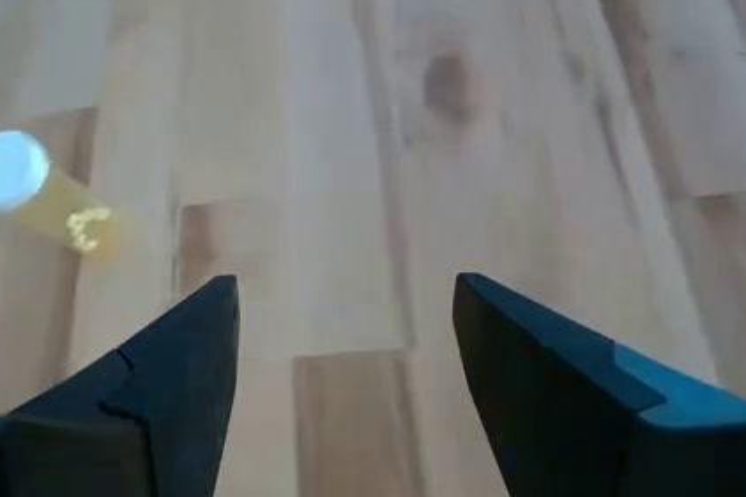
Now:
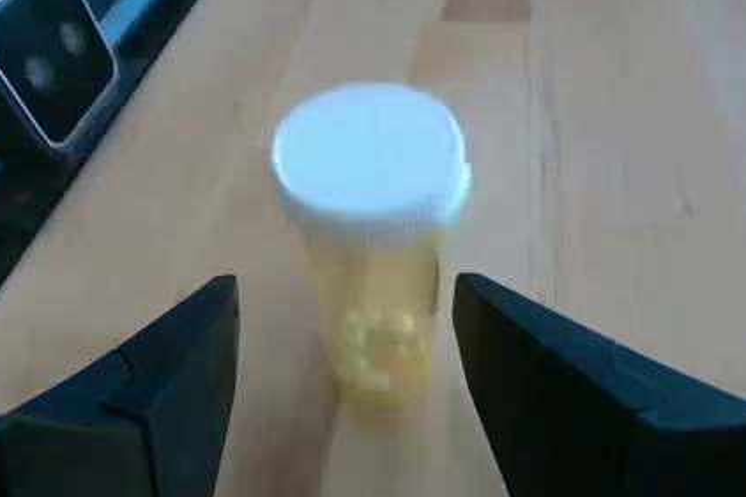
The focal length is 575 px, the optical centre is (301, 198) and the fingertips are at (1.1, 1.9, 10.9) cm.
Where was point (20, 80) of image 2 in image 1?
out of view
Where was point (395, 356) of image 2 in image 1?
[99, 229]
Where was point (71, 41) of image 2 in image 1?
out of view
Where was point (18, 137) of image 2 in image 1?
out of view
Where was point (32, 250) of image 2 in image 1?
out of view
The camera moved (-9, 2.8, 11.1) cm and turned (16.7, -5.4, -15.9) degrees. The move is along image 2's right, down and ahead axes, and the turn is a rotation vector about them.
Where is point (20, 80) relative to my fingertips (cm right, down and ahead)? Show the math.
Match in image 1: out of view, so can't triangulate
Estimated depth ≈ 15.1 cm
Right of the camera = (x − centre x) × depth / focal length = (20 − 301) × 15.1 / 575 = -7.4 cm
Down from the camera = (y − centre y) × depth / focal length = (80 − 198) × 15.1 / 575 = -3.1 cm
From the fingertips = (right, down, depth) − fingertips = (-7.4, -3.1, 15.1) − (1.1, 1.9, 10.9) = (-8.5, -5.0, 4.2) cm
Between the fingers? no
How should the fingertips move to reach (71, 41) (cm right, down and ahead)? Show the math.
Match in image 1: out of view, so can't triangulate
Estimated depth ≈ 16.7 cm
Right of the camera = (x − centre x) × depth / focal length = (71 − 301) × 16.7 / 575 = -6.7 cm
Down from the camera = (y − centre y) × depth / focal length = (41 − 198) × 16.7 / 575 = -4.6 cm
From the fingertips = (right, down, depth) − fingertips = (-6.7, -4.6, 16.7) − (1.1, 1.9, 10.9) = (-7.8, -6.5, 5.8) cm
Between the fingers? no
